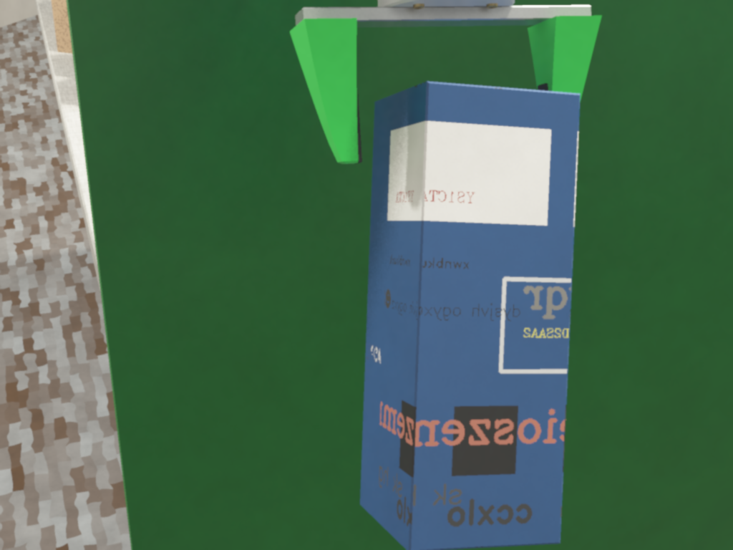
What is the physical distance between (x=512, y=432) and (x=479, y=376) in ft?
0.094

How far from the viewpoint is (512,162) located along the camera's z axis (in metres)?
0.429

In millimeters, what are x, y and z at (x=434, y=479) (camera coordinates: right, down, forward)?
(28, 85, 426)

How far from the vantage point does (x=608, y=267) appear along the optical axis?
77.2cm

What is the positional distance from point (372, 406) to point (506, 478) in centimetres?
7.6

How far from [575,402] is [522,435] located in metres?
0.404

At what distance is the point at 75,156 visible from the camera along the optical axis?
1102mm

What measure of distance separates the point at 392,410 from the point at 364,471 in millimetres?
54

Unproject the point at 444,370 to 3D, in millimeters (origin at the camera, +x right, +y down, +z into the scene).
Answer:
(32, 39, 425)

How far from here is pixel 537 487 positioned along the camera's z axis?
1.440ft

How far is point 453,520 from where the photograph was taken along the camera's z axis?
0.429 metres

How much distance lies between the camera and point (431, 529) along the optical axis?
16.79 inches

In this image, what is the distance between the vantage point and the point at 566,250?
1.435 feet

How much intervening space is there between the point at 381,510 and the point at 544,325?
0.112m

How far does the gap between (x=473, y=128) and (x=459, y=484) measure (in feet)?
0.485

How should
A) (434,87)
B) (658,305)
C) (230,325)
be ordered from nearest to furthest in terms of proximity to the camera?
(434,87), (230,325), (658,305)

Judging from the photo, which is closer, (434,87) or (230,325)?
(434,87)

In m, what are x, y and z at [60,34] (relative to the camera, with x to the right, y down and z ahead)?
(-0.424, -0.333, 1.424)

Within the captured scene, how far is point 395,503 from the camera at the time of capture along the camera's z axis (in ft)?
1.454

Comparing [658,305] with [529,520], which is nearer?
[529,520]

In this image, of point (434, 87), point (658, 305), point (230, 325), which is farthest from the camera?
point (658, 305)

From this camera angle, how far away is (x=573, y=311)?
2.560 ft
